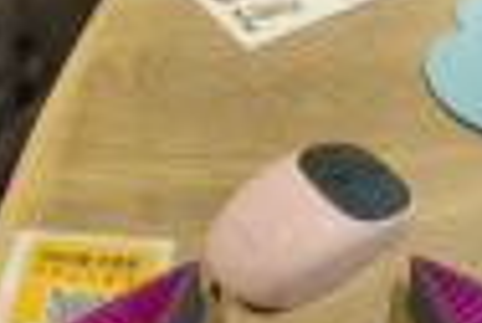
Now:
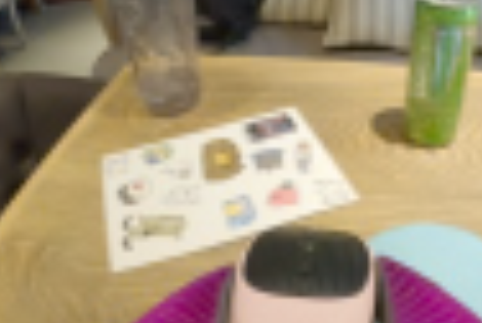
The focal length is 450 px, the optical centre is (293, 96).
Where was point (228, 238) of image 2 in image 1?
[348, 5]
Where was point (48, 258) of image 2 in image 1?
[162, 60]
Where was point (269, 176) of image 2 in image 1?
out of view
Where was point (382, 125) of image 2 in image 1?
out of view
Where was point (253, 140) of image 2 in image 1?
out of view
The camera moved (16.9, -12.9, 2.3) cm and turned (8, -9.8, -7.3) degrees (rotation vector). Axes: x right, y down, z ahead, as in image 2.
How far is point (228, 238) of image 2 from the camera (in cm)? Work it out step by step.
In image 1: (348, 5)
Lens distortion: too large to triangulate
Depth by eye ≈ 34.8 cm
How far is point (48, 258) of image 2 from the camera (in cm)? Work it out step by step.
In image 1: (162, 60)
Lens distortion: too large to triangulate
Depth by eye ≈ 32.6 cm
